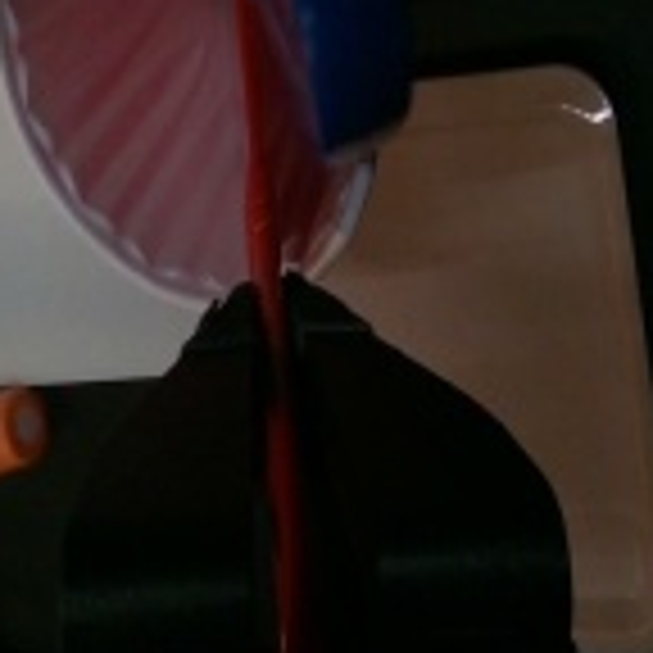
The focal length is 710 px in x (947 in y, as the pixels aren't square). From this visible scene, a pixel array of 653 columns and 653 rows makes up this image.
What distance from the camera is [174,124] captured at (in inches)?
8.71

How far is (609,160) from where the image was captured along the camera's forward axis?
25.7cm

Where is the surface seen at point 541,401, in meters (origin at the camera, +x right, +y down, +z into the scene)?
(0.091, 0.023, 0.317)

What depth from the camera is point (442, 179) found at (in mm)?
280

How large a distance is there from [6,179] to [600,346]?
0.287m

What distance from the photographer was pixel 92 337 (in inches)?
15.33

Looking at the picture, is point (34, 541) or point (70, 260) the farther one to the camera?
point (34, 541)

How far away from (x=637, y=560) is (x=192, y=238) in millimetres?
244

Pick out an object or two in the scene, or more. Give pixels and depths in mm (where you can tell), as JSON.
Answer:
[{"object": "blue knife", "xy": [355, 15]}, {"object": "red knife", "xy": [260, 206]}, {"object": "cup", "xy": [115, 88], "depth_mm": 212}]

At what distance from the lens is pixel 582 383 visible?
0.307 metres

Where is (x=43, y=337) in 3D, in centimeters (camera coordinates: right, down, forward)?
(-16.6, 0.5, 40.3)

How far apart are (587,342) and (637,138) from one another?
68 mm

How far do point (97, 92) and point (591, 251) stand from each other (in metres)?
0.185

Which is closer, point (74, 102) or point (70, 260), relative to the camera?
point (74, 102)

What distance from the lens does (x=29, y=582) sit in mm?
551

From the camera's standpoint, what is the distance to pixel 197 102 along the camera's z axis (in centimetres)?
22.7

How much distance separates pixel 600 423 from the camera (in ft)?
1.029

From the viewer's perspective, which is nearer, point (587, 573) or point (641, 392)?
point (641, 392)
